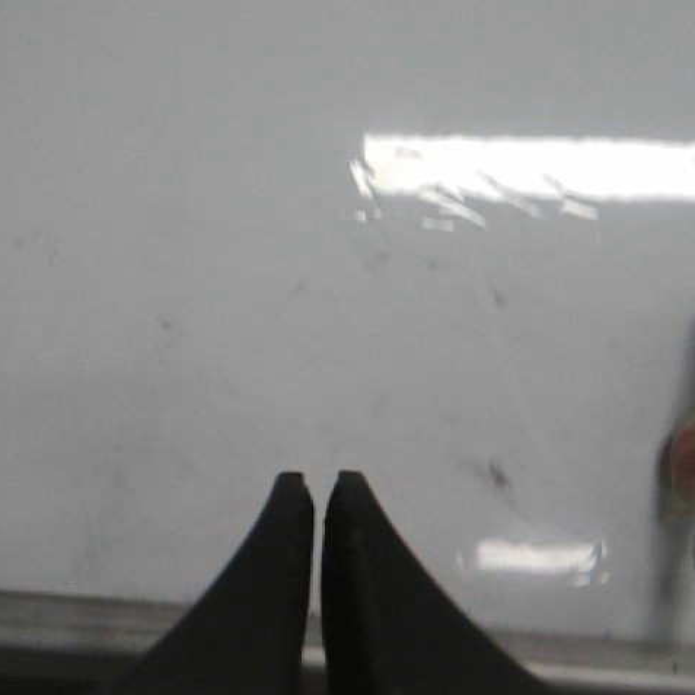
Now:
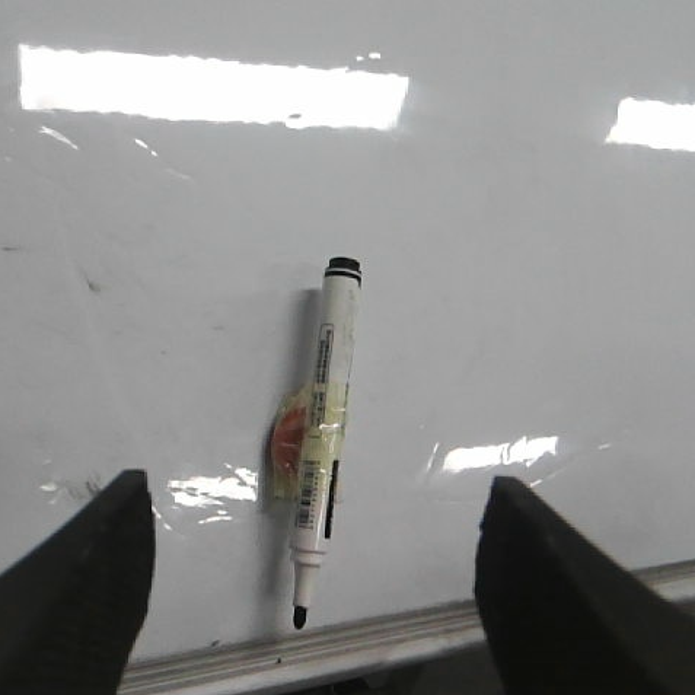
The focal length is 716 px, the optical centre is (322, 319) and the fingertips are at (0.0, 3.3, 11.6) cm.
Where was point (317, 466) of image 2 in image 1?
out of view
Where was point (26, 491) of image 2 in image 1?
[441, 463]
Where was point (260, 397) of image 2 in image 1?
[655, 411]
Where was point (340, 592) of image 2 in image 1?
out of view
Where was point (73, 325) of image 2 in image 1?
[481, 331]
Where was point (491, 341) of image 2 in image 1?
out of view
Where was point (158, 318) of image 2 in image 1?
[556, 329]
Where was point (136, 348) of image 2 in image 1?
[535, 354]
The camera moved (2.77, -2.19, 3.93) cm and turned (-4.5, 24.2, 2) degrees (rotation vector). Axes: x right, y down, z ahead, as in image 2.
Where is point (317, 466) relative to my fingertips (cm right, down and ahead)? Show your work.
Match in image 1: out of view, so can't triangulate
Estimated depth ~ 26.8 cm
Right of the camera = (x - centre x) * depth / focal length = (317 - 322) * 26.8 / 716 = -0.2 cm
Down from the camera = (y - centre y) * depth / focal length = (466 - 319) * 26.8 / 716 = 5.5 cm
Offset = (right, down, depth) - fingertips = (-0.2, 5.5, 26.8) - (0.0, 3.3, 11.6) = (-0.2, 2.2, 15.2) cm
Between the fingers? no
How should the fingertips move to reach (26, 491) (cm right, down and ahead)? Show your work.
Match in image 1: (441, 463)
Lens distortion: small
With the camera's turn undone = (441, 463) rotated by (4.5, -24.2, -2) degrees = (138, 408)
Disparity in x = 138 - 26 = 112 px
Pixels from centre = 138 - 322 = -184 px
Depth = (focal length * move right - pixels from centre * move ahead) / disparity = (716 * 2.77 - (-184) * 3.93) / 112 = (1983.32 - (-723.12)) / 112 = 2706.44 / 112 = 24.2 cm
Right of the camera ~ -9.8 cm
Down from the camera ~ 5.7 cm
Offset = (right, down, depth) - fingertips = (-9.8, 5.7, 24.2) - (0.0, 3.3, 11.6) = (-9.8, 2.4, 12.6) cm
Between the fingers? no
